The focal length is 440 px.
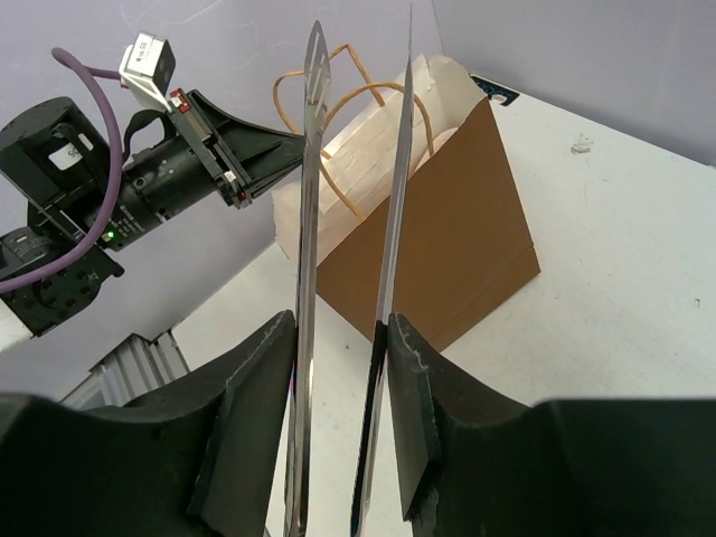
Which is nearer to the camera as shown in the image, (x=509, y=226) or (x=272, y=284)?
(x=509, y=226)

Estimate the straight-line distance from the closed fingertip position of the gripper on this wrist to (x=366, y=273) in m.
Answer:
0.225

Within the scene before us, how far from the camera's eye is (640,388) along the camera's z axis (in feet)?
1.469

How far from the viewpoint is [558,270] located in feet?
1.783

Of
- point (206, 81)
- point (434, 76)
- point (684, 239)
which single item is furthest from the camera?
point (206, 81)

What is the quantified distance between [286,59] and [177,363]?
497 millimetres

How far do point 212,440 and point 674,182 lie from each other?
2.149 ft

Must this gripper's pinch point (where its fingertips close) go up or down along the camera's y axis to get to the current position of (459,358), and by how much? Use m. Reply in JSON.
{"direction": "down", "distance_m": 0.085}

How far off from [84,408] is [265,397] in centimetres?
76.5

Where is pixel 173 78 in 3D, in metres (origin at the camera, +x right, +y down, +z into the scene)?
(-0.237, -0.252, 0.558)

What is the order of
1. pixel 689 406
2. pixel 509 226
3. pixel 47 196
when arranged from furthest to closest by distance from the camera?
1. pixel 509 226
2. pixel 47 196
3. pixel 689 406

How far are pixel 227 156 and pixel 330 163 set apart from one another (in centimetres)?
9.1

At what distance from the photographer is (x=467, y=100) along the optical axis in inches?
15.11

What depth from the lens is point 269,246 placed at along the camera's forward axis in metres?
0.750

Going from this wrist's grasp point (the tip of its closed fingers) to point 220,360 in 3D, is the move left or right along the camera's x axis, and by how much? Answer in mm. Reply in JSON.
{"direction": "left", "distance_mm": 25}

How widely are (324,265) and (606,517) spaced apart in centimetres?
31.7

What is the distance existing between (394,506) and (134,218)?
1.282ft

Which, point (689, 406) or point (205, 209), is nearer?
point (689, 406)

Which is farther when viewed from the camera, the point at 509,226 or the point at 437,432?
the point at 509,226

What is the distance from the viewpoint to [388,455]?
50.3cm

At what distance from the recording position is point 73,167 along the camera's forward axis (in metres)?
0.318

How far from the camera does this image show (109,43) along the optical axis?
500 mm

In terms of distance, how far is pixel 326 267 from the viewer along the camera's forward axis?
1.132ft

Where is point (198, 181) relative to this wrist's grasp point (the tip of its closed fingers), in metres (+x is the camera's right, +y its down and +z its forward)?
(-0.128, -0.095, 0.218)

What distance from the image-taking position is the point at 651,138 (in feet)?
1.945

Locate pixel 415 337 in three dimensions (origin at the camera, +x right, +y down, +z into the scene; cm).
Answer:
(1.6, 1.7, 12.2)

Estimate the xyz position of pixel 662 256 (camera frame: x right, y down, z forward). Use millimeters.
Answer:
(356, -22, 506)
